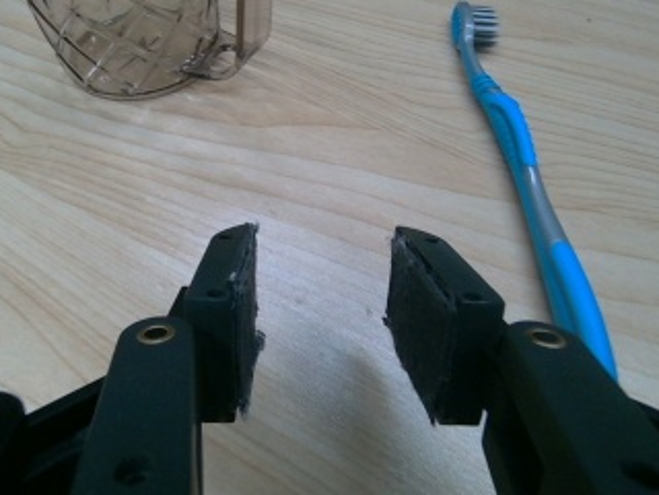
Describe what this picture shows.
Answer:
A black two-fingered gripper is held open over a light wood-grain surface, with a clear brownish cup with a handle and a toothbrush lying nearby.
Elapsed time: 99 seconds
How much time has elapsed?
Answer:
99 seconds have elapsed.
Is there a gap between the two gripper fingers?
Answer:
Yes, the two gripper fingers are apart.
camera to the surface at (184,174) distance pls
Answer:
15.7 centimetres.
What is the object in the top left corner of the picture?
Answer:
A clear brownish cup
